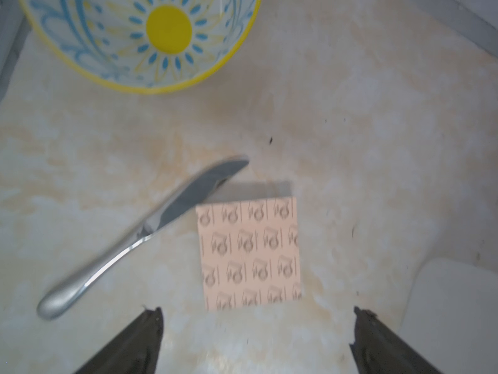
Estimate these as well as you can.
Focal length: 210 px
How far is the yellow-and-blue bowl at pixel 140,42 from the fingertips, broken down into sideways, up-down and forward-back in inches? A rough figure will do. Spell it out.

Three inches left / four inches up / five inches forward.

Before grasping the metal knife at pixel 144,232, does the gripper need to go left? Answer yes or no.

Yes.

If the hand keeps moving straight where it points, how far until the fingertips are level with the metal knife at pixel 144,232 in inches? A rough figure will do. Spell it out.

Three inches.

